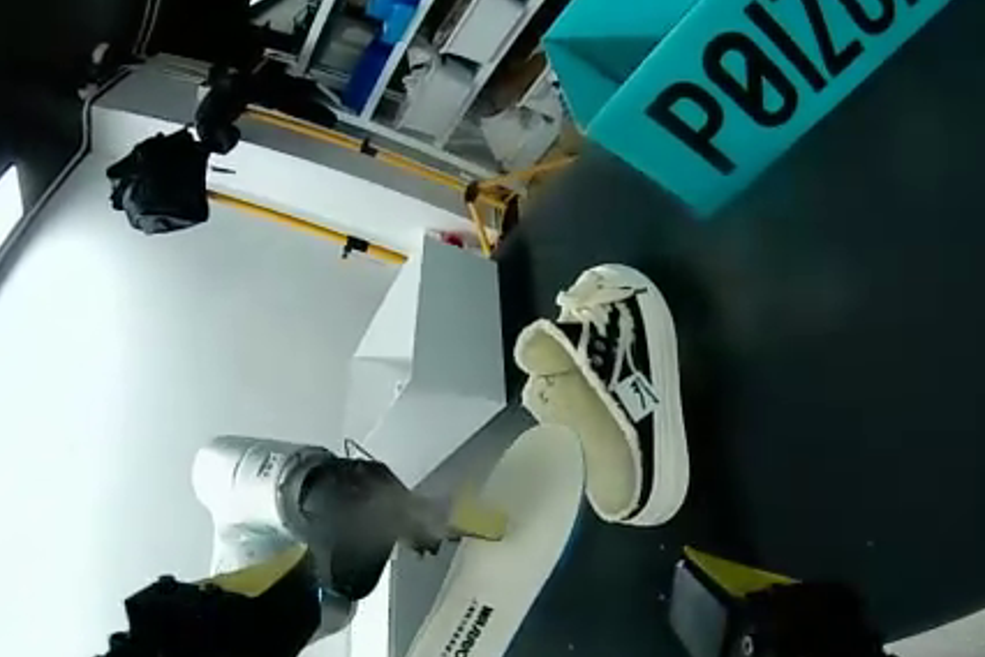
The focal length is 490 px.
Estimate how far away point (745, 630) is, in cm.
6.6
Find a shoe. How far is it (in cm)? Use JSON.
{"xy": [600, 364], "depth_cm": 37.5}
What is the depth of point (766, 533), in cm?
28.9
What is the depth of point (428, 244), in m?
0.75
